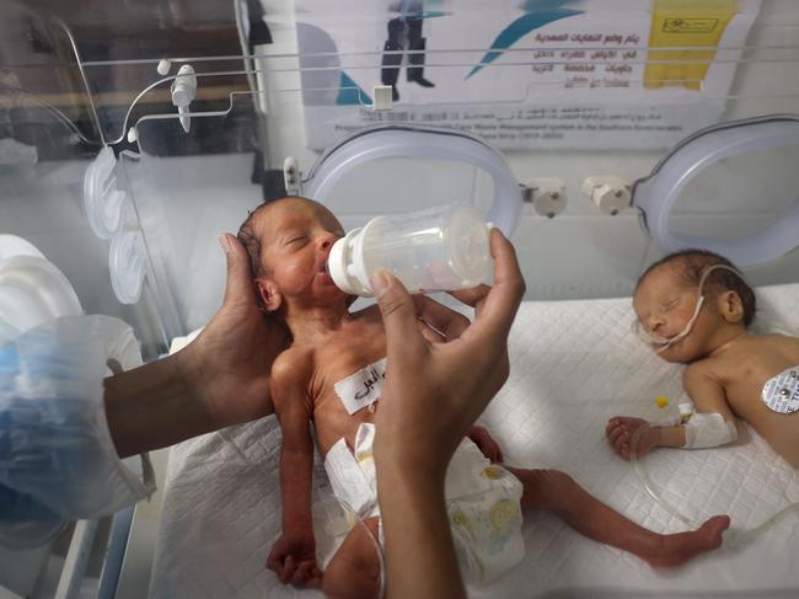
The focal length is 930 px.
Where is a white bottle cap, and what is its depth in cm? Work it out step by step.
Position in the image: (349, 266)
Endpoints: (343, 238), (355, 294)
Size in the image = sqrt((355 - 343)**2 + (294 - 238)**2) = 57 px
True size ~ 4.2 cm
Distance from the camera = focal length * true size / size in the image = 930 * 4.2 / 57 = 68.5 cm
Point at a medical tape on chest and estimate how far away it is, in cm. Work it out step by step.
Position in the image: (362, 386)
Endpoints: (342, 402), (385, 365)
Size in the image = sqrt((385 - 342)**2 + (402 - 365)**2) = 57 px
True size ~ 4.4 cm
Distance from the camera = focal length * true size / size in the image = 930 * 4.4 / 57 = 71.8 cm
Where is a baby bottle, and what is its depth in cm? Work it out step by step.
Position in the image: (414, 251)
Endpoints: (327, 262), (487, 242)
Size in the image = sqrt((487 - 327)**2 + (262 - 242)**2) = 161 px
True size ~ 11.5 cm
Distance from the camera = focal length * true size / size in the image = 930 * 11.5 / 161 = 66.4 cm
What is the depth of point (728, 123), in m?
0.912
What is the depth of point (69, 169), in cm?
81.3
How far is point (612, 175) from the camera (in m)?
0.961
